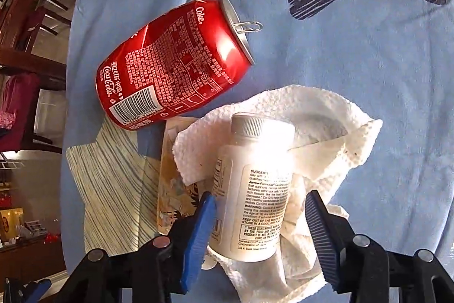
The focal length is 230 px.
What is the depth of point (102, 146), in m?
0.208
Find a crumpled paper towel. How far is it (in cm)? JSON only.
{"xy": [318, 135], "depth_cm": 14.4}
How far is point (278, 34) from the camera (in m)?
0.164
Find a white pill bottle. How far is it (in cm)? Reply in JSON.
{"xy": [255, 184], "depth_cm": 11.7}
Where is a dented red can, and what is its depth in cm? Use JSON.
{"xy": [170, 66], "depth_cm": 13.2}
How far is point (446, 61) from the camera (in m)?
0.129
